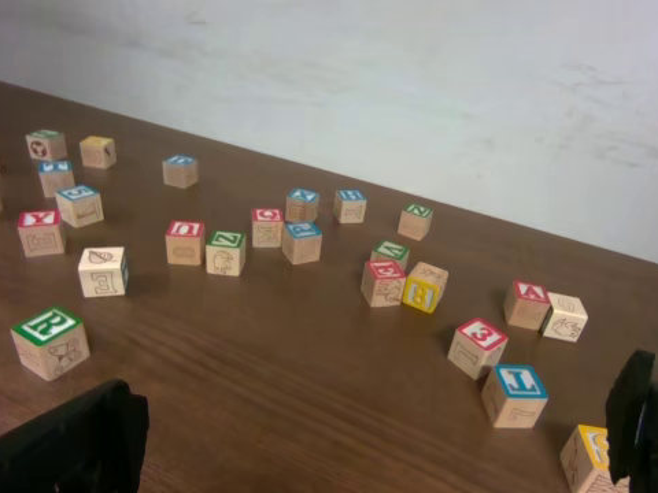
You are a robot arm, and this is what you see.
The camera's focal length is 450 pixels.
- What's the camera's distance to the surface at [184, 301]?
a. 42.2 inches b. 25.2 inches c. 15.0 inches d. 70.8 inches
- c. 15.0 inches
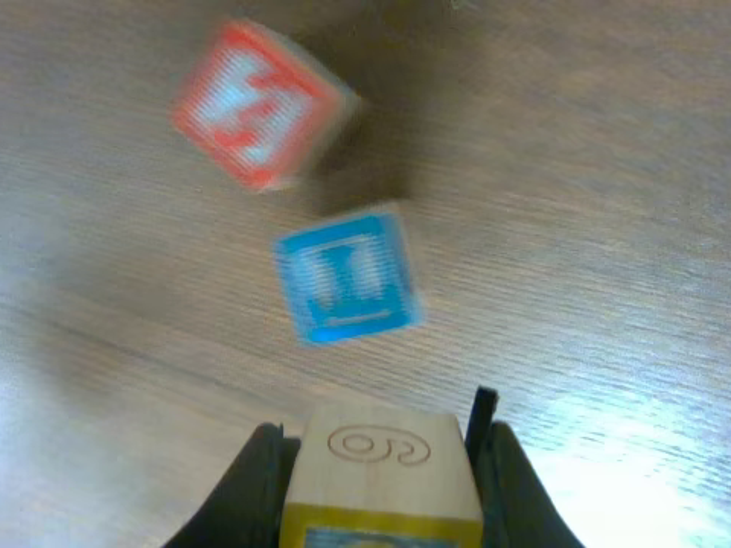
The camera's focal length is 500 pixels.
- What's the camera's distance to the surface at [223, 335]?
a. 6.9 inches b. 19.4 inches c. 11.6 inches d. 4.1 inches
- a. 6.9 inches
